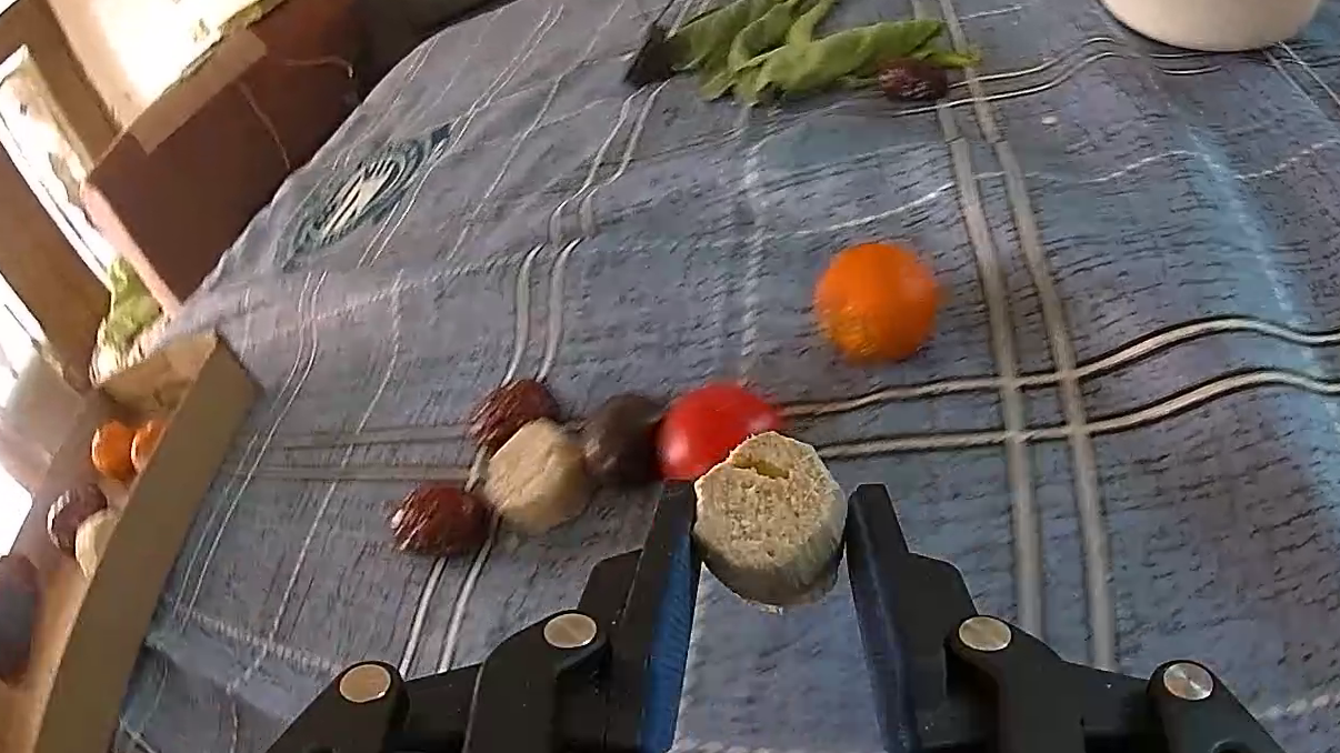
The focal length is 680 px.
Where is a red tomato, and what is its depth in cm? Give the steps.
Location: (706, 422)
Endpoints: (659, 454), (757, 396)
Size in pixels = sqrt((757 - 659)^2 + (454 - 396)^2) = 114 px
Physical size ≈ 2.7 cm
Distance from the camera = focal length * physical size / size in pixels = 680 * 2.7 / 114 = 16.1 cm
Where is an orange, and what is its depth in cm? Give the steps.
Location: (878, 292)
Endpoints: (815, 302), (936, 302)
Size in pixels = 936 - 815 = 121 px
Physical size ≈ 3.1 cm
Distance from the camera = focal length * physical size / size in pixels = 680 * 3.1 / 121 = 17.4 cm
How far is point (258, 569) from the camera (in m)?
0.191
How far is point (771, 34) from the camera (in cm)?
32.5
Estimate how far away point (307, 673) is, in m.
0.154
